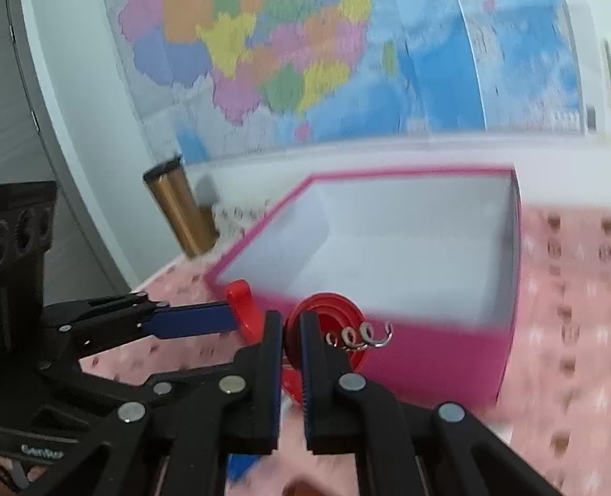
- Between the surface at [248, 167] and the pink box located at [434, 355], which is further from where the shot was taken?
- the surface at [248, 167]
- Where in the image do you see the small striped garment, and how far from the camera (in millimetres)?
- not in frame
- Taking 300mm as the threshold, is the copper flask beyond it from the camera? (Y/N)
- Y
